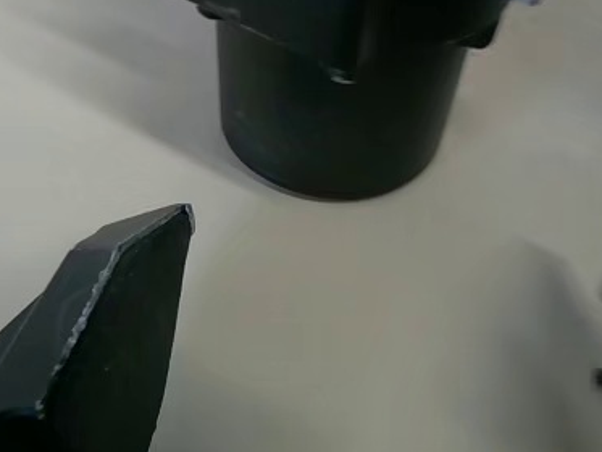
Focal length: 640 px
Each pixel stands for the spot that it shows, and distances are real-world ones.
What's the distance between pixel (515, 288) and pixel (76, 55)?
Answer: 10.7 centimetres.
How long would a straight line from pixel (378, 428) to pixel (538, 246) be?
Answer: 4.8 centimetres.
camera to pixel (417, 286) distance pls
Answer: 11.3 centimetres.
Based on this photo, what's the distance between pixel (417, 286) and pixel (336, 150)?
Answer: 2.8 centimetres.
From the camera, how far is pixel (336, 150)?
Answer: 11.3 centimetres.
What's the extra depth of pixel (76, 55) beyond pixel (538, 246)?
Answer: 2.7 centimetres.
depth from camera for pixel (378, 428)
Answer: 9.5 centimetres.
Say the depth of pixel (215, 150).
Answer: 13.2 centimetres.
